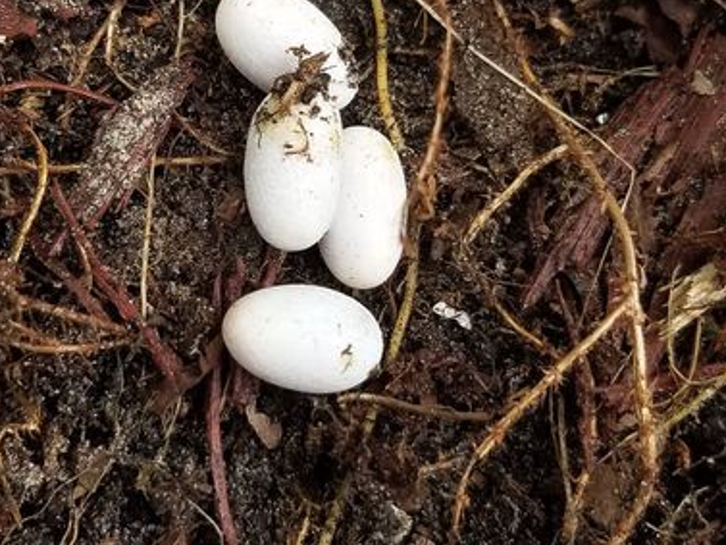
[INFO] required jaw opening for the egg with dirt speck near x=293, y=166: 11 mm
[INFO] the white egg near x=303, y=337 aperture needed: 13 mm
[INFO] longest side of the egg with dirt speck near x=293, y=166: 21 mm
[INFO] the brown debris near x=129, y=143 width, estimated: 7 mm
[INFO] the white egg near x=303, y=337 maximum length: 19 mm
